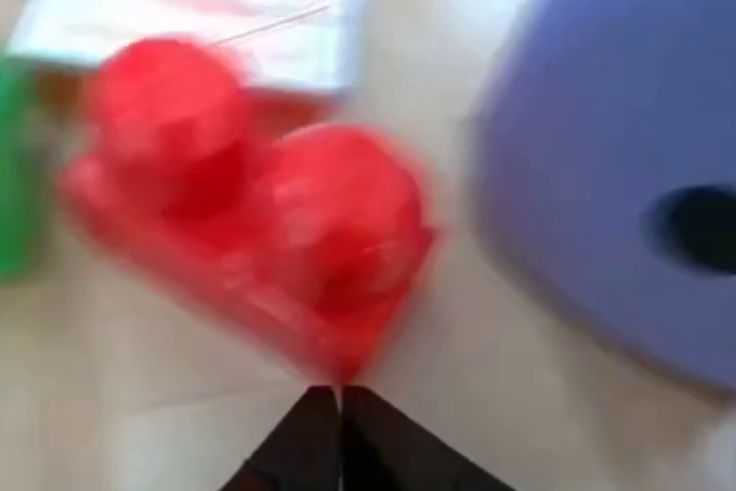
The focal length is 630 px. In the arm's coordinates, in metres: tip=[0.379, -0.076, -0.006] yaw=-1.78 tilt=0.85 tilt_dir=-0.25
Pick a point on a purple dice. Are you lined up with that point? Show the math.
Purple dice: pixel (708, 166)
Where the gripper would land if lowered straight down: (342, 422)
Gap right in the picture ≈ 0.047 m
Gap up in the picture ≈ 0.021 m
Picture right, in the arm's axes = (cos(yaw), sin(yaw)) = (cos(-1.78), sin(-1.78)) = (-0.208, -0.978)
Picture up, in the arm's axes = (-sin(yaw), cos(yaw)) = (0.978, -0.208)
Move = gap right * picture right + gap up * picture up = 0.047 * (-0.208, -0.978) + 0.021 * (0.978, -0.208) = (0.011, -0.050) m
New position = tip + move = (0.379, -0.076) + (0.011, -0.050) = (0.390, -0.126) m
Distance to move = sqrt(0.011^2 + (-0.050)^2) = 0.051 m
Lined up (within 0.02 m)? 0.051 >= 0.02, so no
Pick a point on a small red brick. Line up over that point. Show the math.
Small red brick: pixel (257, 224)
Where the gripper would land if lowered straight down: (342, 422)
Gap right in the picture ≈ -0.015 m
Gap up in the picture ≈ 0.024 m
Picture right, in the arm's axes = (cos(yaw), sin(yaw)) = (cos(-1.78), sin(-1.78)) = (-0.208, -0.978)
Picture up, in the arm's axes = (-sin(yaw), cos(yaw)) = (0.978, -0.208)
Move = gap right * picture right + gap up * picture up = -0.015 * (-0.208, -0.978) + 0.024 * (0.978, -0.208) = (0.027, 0.010) m
New position = tip + move = (0.379, -0.076) + (0.027, 0.010) = (0.406, -0.066) m
Distance to move = sqrt(0.027^2 + 0.010^2) = 0.029 m
Lined up before moving (within 0.02 m)? 0.029 >= 0.02, so no
